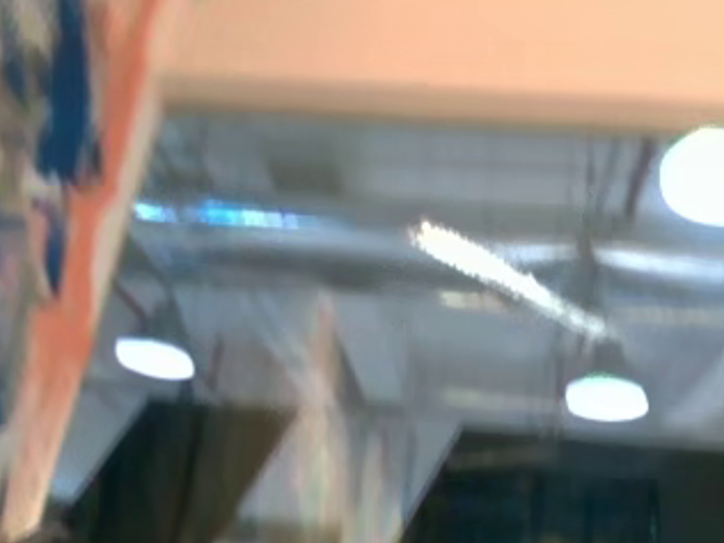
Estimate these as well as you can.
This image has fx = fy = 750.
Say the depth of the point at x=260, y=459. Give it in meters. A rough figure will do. 0.97
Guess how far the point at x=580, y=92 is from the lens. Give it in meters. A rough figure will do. 1.05
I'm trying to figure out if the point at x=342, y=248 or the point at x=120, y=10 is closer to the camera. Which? point at x=120, y=10
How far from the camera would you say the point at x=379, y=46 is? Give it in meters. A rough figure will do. 1.14
